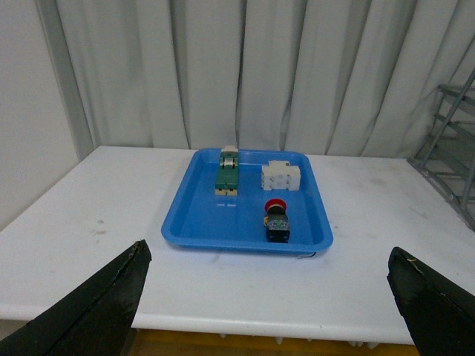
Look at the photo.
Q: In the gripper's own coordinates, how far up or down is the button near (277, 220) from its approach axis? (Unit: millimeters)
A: 218 millimeters down
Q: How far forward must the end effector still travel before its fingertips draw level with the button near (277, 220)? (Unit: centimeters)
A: roughly 29.9 centimeters
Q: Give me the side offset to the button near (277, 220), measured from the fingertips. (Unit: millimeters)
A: 56 millimeters right
